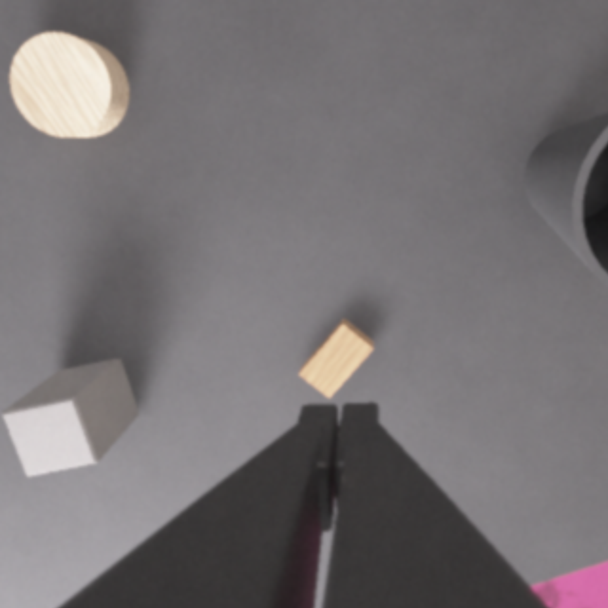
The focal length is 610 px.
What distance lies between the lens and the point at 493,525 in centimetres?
34.0

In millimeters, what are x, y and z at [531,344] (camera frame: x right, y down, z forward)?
(118, 22, 309)

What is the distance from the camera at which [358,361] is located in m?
0.312

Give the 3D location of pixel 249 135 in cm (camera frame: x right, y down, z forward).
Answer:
(-2.5, -8.1, 29.9)

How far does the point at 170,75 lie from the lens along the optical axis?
29.6 centimetres

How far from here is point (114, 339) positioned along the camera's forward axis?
337mm

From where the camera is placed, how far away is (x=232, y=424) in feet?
1.123

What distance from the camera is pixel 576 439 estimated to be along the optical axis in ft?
1.049

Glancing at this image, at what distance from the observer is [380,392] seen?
0.326 metres

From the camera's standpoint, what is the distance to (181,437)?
0.348 m
